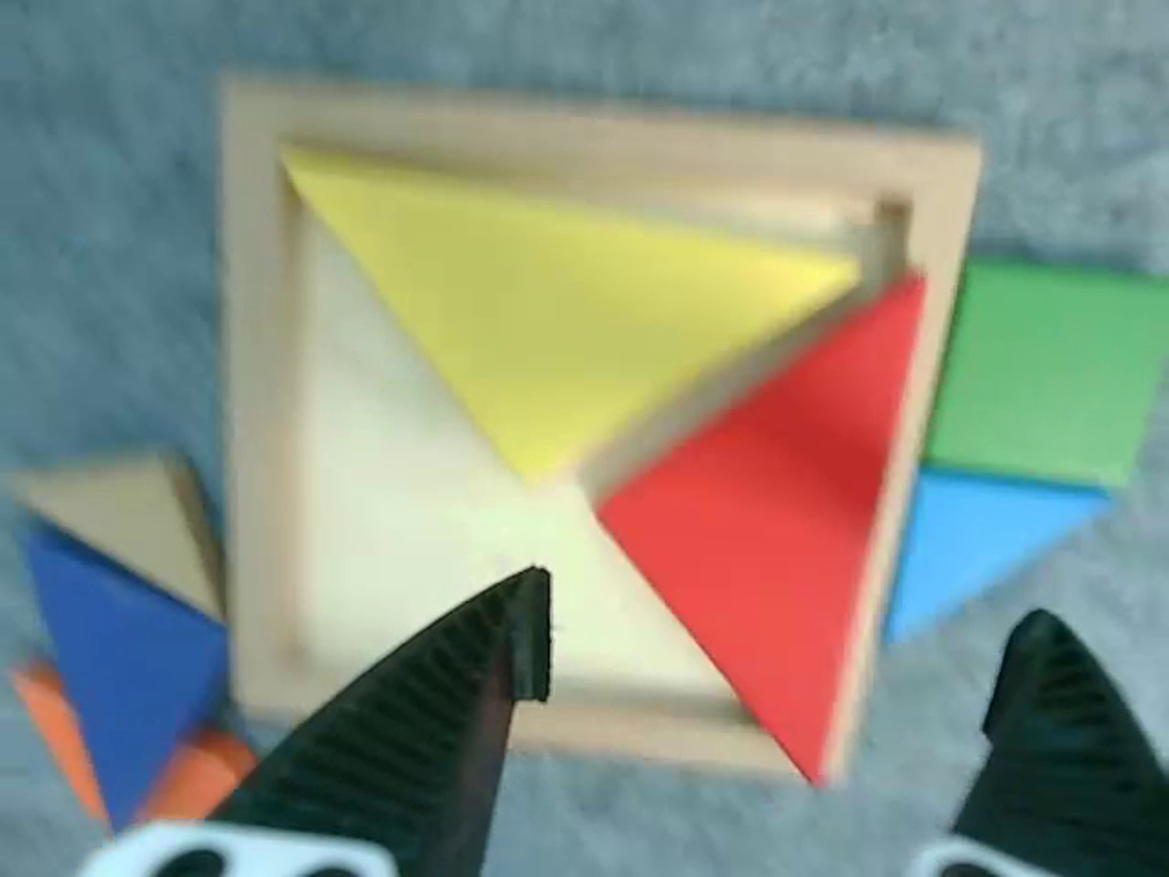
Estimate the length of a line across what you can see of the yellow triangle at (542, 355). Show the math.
Physical span ≈ 4.7 cm
Edges: (520, 472), (573, 203)
Apparent span = √((573 - 520)² + (472 - 203)²) = 274 px
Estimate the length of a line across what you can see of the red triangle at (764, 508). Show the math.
Physical span ≈ 4.2 cm
Edges: (631, 480), (869, 530)
Apparent span = √((869 - 631)² + (530 - 480)²) = 243 px
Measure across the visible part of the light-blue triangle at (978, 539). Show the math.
Physical span ≈ 2.3 cm
Edges: (935, 472), (1003, 578)
Apparent span = √((1003 - 935)² + (578 - 472)²) = 126 px
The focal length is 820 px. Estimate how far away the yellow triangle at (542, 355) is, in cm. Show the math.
Distance = focal length × physical span / apparent span = 820 × 4.7 / 274 = 14.1 cm
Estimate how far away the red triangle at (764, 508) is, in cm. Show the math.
Distance = focal length × physical span / apparent span = 820 × 4.2 / 243 = 14.2 cm
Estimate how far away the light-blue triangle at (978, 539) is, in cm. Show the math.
Distance = focal length × physical span / apparent span = 820 × 2.3 / 126 = 15.0 cm
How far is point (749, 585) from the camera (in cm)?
14.8
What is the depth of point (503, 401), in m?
0.143
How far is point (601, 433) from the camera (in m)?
0.144
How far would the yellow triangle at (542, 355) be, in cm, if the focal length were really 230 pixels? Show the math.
Distance = focal length × physical span / apparent span = 230 × 4.7 / 274 = 3.9 cm
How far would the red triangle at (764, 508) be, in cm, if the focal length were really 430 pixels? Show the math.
Distance = focal length × physical span / apparent span = 430 × 4.2 / 243 = 7.4 cm
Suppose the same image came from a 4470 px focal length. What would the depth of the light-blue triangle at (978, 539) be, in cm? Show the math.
Distance = focal length × physical span / apparent span = 4470 × 2.3 / 126 = 81.6 cm
